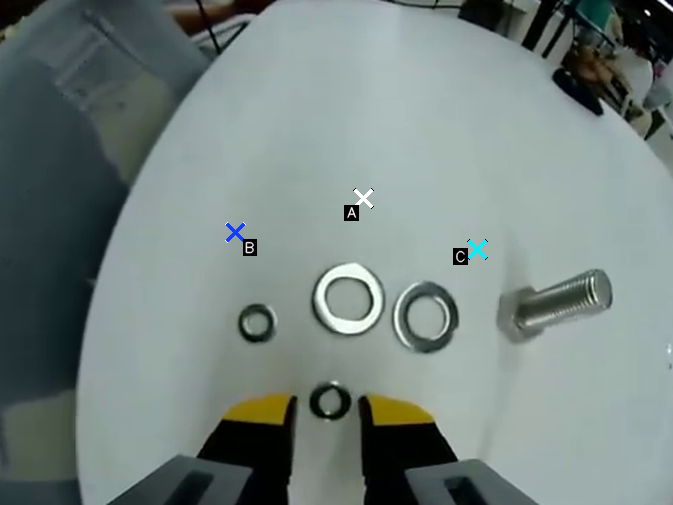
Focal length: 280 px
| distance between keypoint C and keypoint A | 7.2 cm |
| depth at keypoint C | 14.8 cm |
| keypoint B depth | 14.3 cm |
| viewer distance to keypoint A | 15.4 cm |
